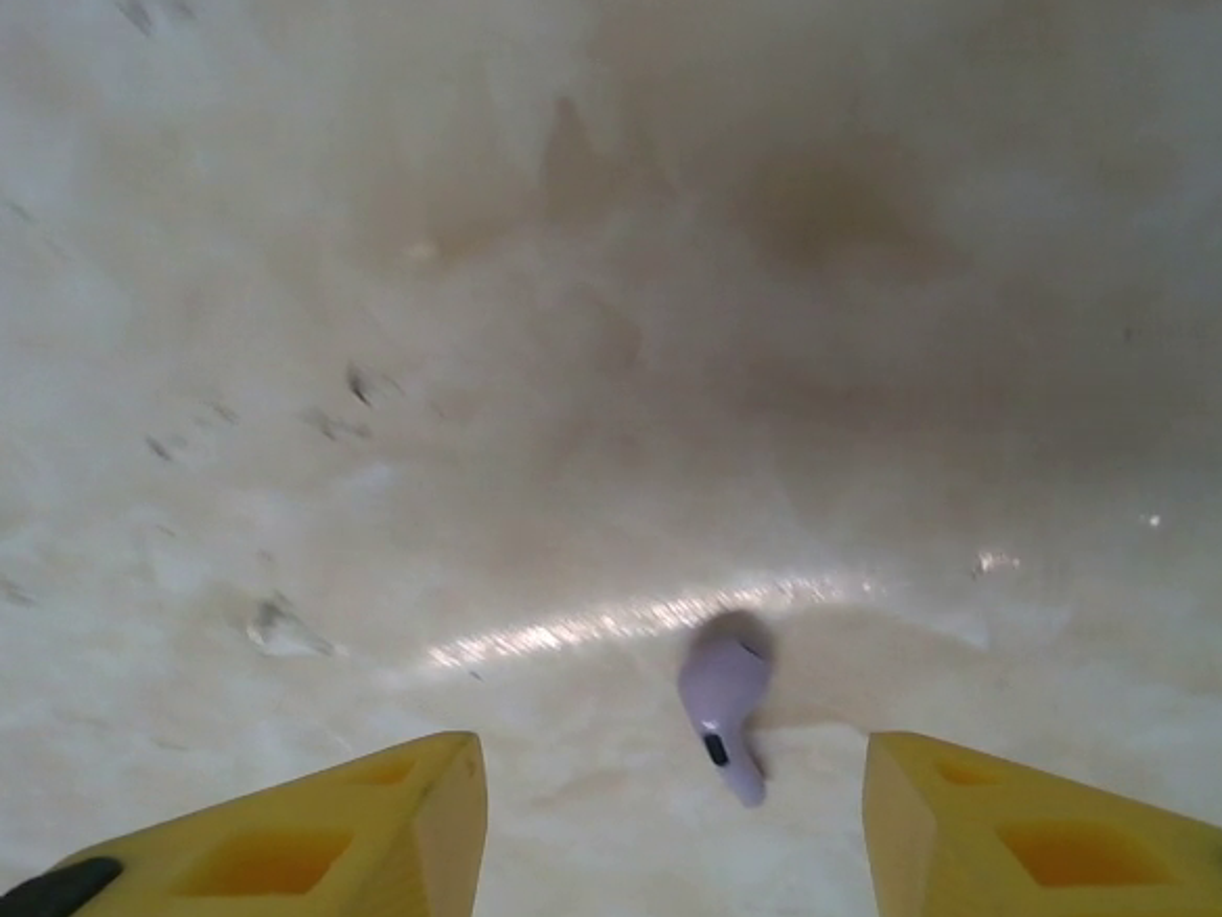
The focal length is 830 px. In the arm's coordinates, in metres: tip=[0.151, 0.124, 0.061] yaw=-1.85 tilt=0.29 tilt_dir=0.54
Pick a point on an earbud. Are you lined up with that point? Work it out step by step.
Earbud: pixel (722, 677)
Spot straight below the gripper: (738, 588)
Gap right in the picture ~ -0.002 m
Gap up in the picture ~ -0.015 m
Picture right, in the arm's axes = (cos(yaw), sin(yaw)) = (cos(-1.85), sin(-1.85)) = (-0.276, -0.961)
Picture up, in the arm's axes = (-sin(yaw), cos(yaw)) = (0.961, -0.276)
Move = gap right * picture right + gap up * picture up = -0.002 * (-0.276, -0.961) + (-0.015) * (0.961, -0.276) = (-0.014, 0.006) m
Goal = tip + move = (0.151, 0.124) + (-0.014, 0.006) = (0.137, 0.130) m
Length of the move = sqrt((-0.014)**2 + 0.006**2) = 0.015 m
Lined up (within 0.02 m)? 0.015 < 0.02, so yes
